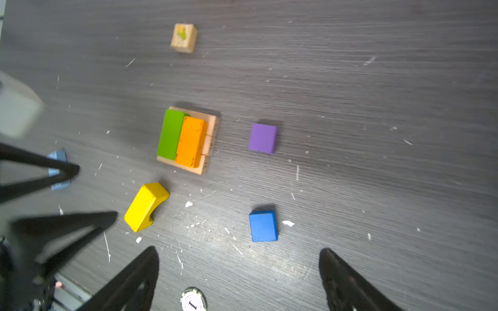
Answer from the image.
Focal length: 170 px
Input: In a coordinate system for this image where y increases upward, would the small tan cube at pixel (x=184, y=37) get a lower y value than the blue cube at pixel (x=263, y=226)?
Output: no
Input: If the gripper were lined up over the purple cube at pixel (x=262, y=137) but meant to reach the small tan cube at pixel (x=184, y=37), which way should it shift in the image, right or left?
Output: left
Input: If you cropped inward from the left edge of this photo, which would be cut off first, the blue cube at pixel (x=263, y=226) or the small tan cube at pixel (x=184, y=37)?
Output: the small tan cube
